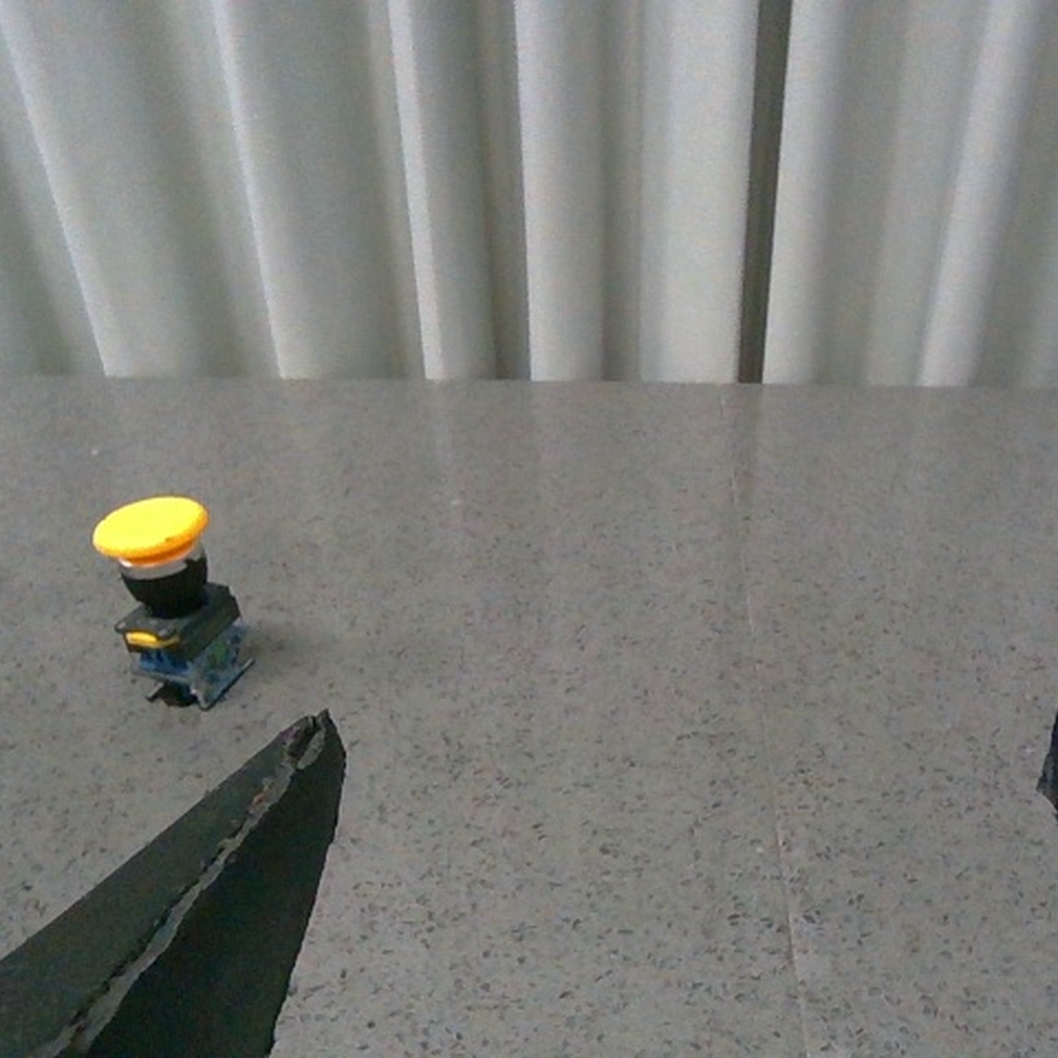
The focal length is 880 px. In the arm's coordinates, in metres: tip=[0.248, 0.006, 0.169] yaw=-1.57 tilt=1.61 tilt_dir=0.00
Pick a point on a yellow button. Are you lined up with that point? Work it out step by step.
Yellow button: pixel (148, 530)
Going straight down, the gripper lands: below the picture
Gap right in the picture: about -0.171 m
Gap up in the picture: about 0.198 m
Picture right, in the arm's axes = (cos(yaw), sin(yaw)) = (cos(-1.57), sin(-1.57)) = (0.001, -1.000)
Picture up, in the arm's axes = (-sin(yaw), cos(yaw)) = (1.000, 0.001)
Move = gap right * picture right + gap up * picture up = -0.171 * (0.001, -1.000) + 0.198 * (1.000, 0.001) = (0.198, 0.171) m
New position = tip + move = (0.248, 0.006) + (0.198, 0.171) = (0.446, 0.177) m
Distance to move = sqrt(0.198^2 + 0.171^2) = 0.262 m
Lined up (within 0.02 m)? 0.262 >= 0.02, so no
